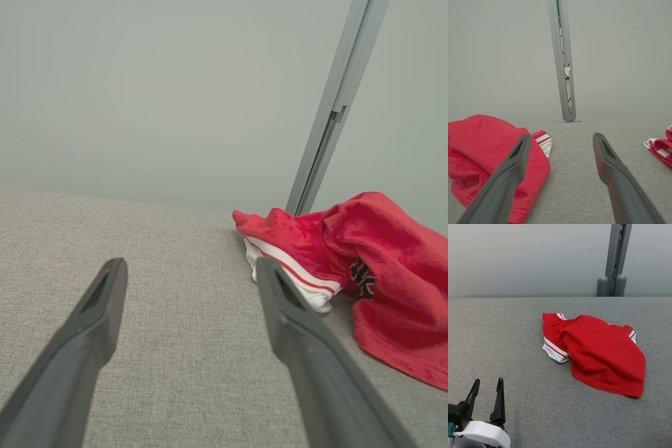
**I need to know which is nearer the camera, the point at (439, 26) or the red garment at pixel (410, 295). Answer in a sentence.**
Between the point at (439, 26) and the red garment at pixel (410, 295), the one that comes first in depth is the red garment at pixel (410, 295).

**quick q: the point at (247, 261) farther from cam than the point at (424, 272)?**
Yes.

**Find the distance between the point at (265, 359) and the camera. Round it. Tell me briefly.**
The point at (265, 359) is at a depth of 23cm.

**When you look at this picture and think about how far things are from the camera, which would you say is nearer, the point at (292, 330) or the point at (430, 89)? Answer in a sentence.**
For the point at (292, 330) versus the point at (430, 89), closer to the camera is the point at (292, 330).

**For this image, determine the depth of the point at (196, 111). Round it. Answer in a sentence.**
The z-distance from the camera to the point at (196, 111) is 67cm.

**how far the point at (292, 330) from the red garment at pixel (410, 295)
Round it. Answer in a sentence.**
The vector from the point at (292, 330) to the red garment at pixel (410, 295) has a length of 20cm.

